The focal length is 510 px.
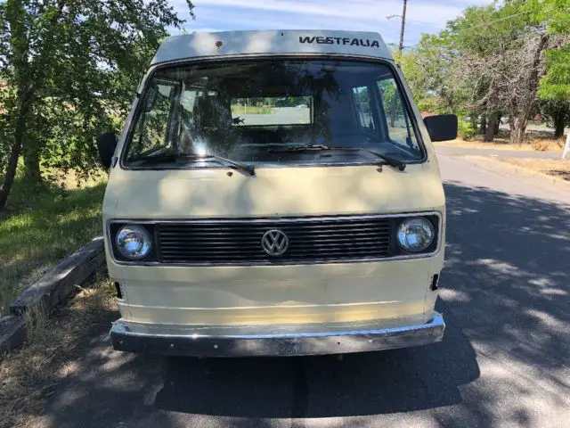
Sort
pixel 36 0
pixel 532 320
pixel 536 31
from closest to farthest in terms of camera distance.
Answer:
pixel 532 320 → pixel 36 0 → pixel 536 31

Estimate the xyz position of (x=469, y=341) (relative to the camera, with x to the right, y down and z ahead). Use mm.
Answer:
(1433, 984, 3920)

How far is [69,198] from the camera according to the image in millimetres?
9141

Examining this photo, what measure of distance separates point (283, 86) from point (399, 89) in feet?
2.63

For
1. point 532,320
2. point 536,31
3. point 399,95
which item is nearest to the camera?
point 399,95

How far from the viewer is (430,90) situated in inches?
1253

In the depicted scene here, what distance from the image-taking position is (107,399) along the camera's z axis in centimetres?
315

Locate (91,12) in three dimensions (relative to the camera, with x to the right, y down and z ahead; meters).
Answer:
(-2.85, -2.96, 7.45)

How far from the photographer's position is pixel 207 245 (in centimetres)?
275

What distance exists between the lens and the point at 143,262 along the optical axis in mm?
2795

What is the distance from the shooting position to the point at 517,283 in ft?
16.9

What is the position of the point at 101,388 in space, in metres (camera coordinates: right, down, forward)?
(-1.18, 1.13, 3.27)

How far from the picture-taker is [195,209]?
271 centimetres

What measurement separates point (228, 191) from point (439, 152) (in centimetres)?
2190

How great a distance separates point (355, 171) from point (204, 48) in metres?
1.38

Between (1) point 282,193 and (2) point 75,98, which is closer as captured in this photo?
(1) point 282,193

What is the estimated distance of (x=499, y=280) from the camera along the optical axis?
17.3 ft

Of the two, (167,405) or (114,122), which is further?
(114,122)

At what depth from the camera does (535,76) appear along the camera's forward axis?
81.3 feet

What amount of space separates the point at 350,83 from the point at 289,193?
1.22 metres

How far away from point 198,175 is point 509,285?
368 cm

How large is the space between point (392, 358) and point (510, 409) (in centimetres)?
84

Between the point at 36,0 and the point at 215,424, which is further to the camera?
the point at 36,0
